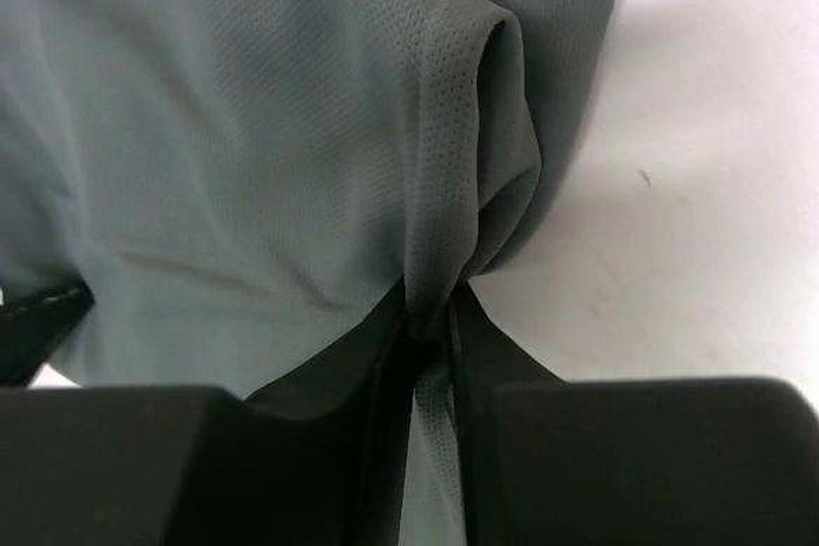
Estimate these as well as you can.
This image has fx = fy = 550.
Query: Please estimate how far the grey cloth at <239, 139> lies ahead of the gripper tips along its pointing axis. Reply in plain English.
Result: The along-axis distance from the fingertips to the grey cloth at <239, 139> works out to 3.2 centimeters.
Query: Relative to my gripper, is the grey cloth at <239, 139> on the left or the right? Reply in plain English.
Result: In the photo, the grey cloth at <239, 139> is found to the left of the gripper.
